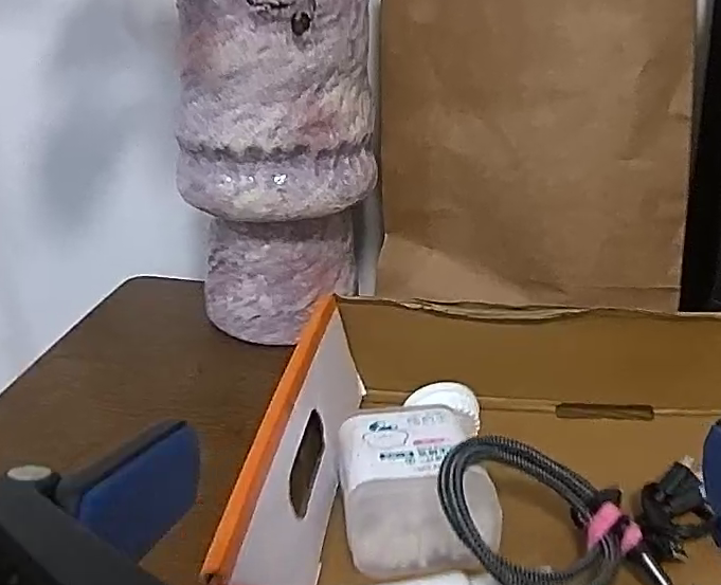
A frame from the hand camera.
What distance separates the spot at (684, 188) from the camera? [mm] The depth is 472 millimetres.
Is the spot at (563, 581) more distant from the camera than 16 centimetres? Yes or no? yes
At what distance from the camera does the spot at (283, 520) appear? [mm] About 313 millimetres from the camera.
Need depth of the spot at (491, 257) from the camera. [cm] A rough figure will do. Roughly 52 centimetres.
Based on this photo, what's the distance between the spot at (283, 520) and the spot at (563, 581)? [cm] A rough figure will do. Somewhere around 12 centimetres.
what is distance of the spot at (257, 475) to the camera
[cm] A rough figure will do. That's 30 centimetres.
